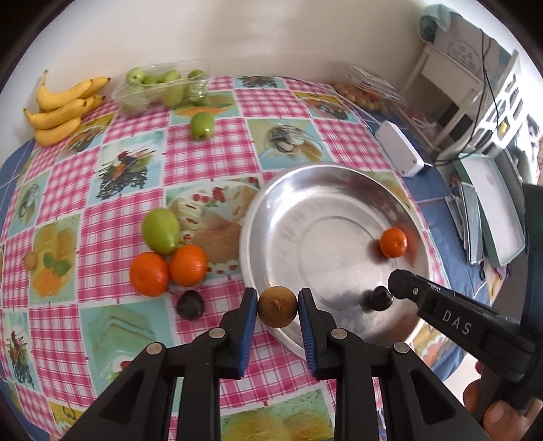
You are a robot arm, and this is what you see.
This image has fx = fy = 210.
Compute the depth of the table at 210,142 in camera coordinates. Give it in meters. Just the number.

0.262

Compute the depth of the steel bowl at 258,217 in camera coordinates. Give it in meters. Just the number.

0.197

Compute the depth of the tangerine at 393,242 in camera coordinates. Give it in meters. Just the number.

0.222

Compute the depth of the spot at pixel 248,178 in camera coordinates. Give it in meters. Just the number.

0.246

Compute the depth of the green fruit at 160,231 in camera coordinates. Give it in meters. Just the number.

0.166

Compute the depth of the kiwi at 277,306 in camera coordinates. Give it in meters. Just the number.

0.114

